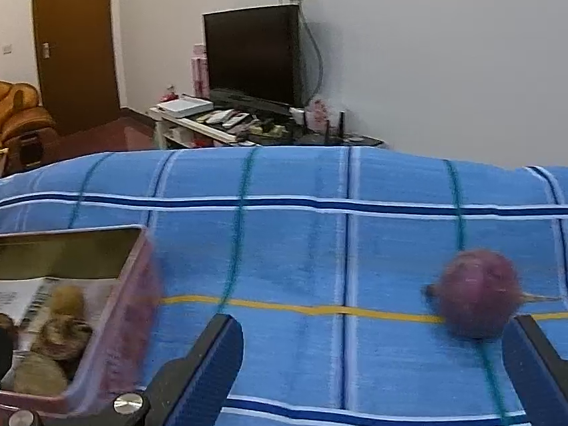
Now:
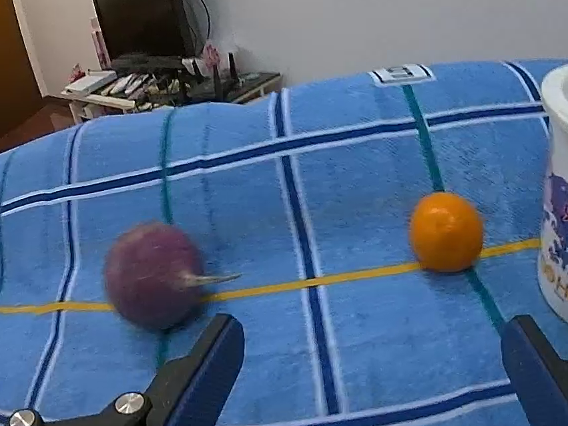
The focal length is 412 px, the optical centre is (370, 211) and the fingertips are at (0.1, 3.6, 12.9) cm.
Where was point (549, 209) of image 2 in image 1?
out of view
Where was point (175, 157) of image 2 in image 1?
[468, 201]
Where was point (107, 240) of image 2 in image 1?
[394, 258]
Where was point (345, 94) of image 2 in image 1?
out of view
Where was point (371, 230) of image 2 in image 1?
out of view
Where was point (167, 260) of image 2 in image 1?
[510, 279]
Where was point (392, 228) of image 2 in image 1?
out of view
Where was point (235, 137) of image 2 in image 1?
[520, 196]
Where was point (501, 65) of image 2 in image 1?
out of view
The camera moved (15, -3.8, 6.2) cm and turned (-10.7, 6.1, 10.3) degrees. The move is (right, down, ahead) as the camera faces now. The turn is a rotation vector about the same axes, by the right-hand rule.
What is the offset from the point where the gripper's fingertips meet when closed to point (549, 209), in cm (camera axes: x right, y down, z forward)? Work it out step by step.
Same point in image 1: out of view, so can't triangulate
Estimated depth ≈ 15.8 cm
Right of the camera ≈ 7.4 cm
Down from the camera ≈ -0.1 cm
Offset = (right, down, depth) − fingertips = (7.4, -0.1, 15.8) − (0.1, 3.6, 12.9) = (7.3, -3.7, 2.9) cm
Would closing now pinch that exact spot? no
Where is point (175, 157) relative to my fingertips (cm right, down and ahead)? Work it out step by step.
Same point in image 1: (468, 201)
Lens distortion: too large to triangulate
Estimated depth ≈ 22.5 cm
Right of the camera ≈ -11.7 cm
Down from the camera ≈ -3.2 cm
Offset = (right, down, depth) − fingertips = (-11.7, -3.2, 22.5) − (0.1, 3.6, 12.9) = (-11.8, -6.8, 9.6) cm
Would closing now pinch that exact spot? no
